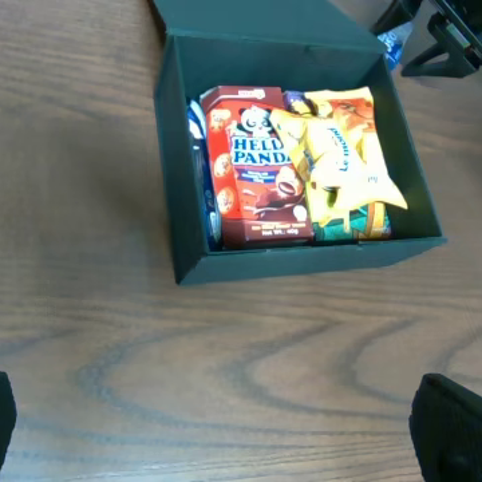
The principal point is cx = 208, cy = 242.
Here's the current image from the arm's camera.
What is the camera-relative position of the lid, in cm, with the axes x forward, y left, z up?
39.9, -9.1, 20.3
